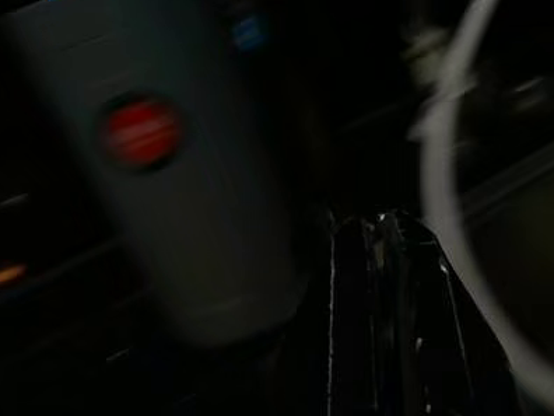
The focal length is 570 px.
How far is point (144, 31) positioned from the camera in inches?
12.99

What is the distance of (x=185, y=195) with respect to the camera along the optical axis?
1.165ft

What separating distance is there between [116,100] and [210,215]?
0.287 feet

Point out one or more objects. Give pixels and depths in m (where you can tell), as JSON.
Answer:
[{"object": "white hose", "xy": [441, 144]}, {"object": "grey dispenser", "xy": [164, 185], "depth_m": 0.355}]

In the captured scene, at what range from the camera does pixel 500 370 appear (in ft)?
0.226

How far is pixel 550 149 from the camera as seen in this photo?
48.8 cm

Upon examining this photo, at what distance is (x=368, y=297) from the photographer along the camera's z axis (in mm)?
79

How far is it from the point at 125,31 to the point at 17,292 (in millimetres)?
266

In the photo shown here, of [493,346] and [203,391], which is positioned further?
[203,391]

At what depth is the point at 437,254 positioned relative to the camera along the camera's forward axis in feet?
0.274

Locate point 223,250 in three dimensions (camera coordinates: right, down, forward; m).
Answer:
(-0.033, 0.026, 0.368)

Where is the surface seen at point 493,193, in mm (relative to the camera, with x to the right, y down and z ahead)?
(186, -12, 476)

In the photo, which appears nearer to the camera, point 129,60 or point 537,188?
point 129,60

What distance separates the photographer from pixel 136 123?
0.343 metres

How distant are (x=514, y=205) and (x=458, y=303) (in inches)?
17.34

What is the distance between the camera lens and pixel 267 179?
0.368m

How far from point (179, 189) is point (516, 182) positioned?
29.1cm
